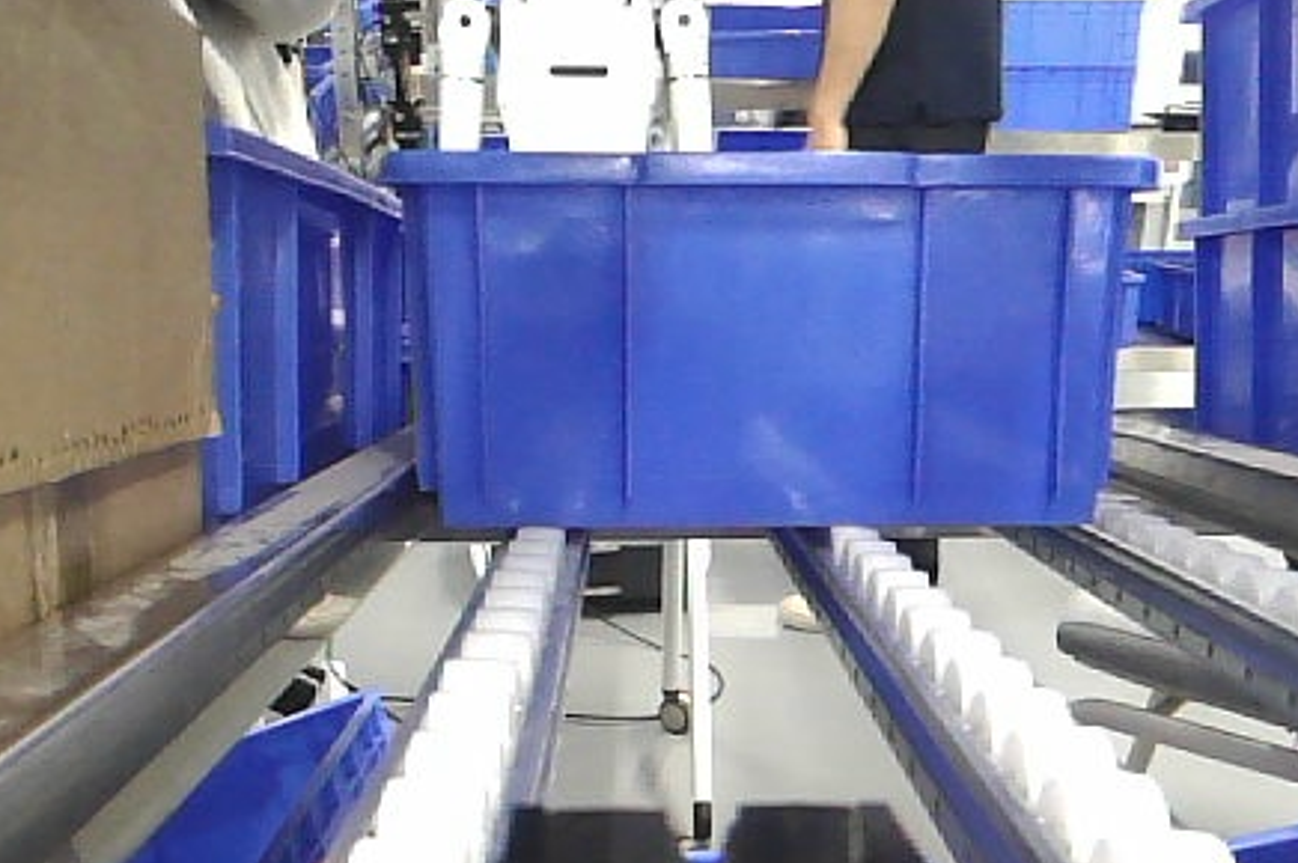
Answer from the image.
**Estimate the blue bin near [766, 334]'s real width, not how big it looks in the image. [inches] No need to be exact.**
around 7 in

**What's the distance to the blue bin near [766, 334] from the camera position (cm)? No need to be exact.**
around 68 cm

